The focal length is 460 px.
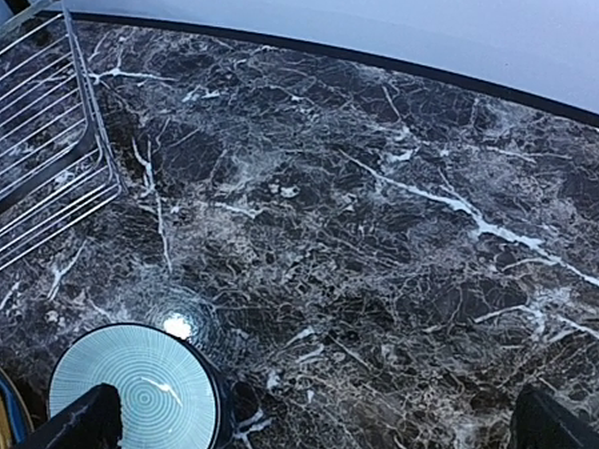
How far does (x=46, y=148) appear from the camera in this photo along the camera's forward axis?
495mm

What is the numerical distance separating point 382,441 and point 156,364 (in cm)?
16.5

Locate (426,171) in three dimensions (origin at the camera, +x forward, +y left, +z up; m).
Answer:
(0.390, -0.112, 0.046)

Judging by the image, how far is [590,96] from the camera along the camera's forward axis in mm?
391

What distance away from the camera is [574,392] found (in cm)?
28.4

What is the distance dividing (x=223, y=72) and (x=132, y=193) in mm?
171

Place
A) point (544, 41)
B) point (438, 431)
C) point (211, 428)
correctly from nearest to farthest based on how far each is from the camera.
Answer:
1. point (211, 428)
2. point (438, 431)
3. point (544, 41)

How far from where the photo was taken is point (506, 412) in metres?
0.290

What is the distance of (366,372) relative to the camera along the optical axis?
1.063 feet

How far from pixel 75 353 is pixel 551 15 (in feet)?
1.530

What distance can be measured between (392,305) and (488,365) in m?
0.087

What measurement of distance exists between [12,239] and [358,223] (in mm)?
373

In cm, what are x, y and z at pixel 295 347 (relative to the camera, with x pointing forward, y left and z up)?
(34.3, 0.3, -9.4)

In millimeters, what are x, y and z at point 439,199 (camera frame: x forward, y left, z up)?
(376, -119, 21)

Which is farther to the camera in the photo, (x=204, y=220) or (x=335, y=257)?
(x=204, y=220)

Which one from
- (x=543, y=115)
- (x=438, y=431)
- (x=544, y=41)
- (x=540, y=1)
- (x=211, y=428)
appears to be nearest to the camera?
(x=211, y=428)

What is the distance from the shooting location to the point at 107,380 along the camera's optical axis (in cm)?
27.7

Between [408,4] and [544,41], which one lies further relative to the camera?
[408,4]

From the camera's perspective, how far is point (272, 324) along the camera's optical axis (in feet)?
1.159

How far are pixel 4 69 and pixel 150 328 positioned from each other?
58.7cm

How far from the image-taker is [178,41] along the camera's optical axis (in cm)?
53.4

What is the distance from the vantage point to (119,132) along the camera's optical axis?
1.571 ft

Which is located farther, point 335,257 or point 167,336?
point 335,257
